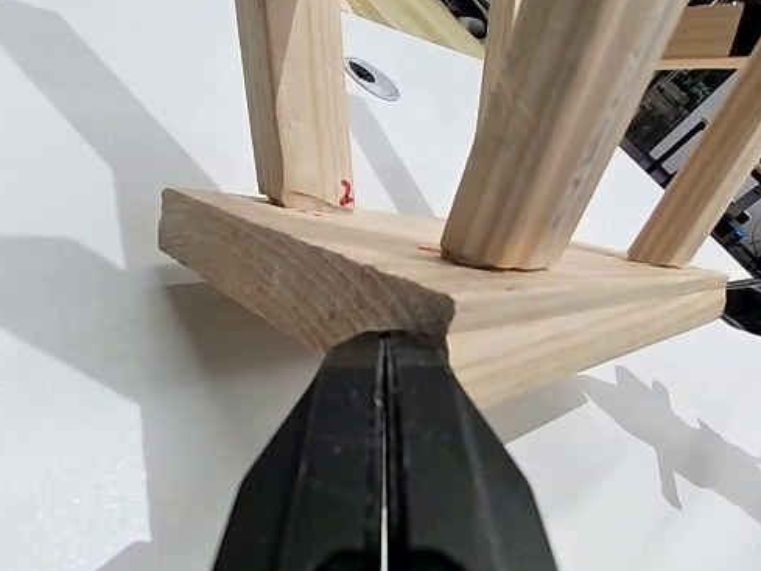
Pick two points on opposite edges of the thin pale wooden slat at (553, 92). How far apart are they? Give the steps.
Actual size: about 3.0 cm
Edge pixels: (502, 70), (625, 123)
Size in pixels = sqrt((625 - 502)^2 + (123 - 70)^2) = 134 px
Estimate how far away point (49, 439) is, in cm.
12.7
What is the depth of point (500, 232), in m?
0.113
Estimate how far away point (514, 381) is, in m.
0.108
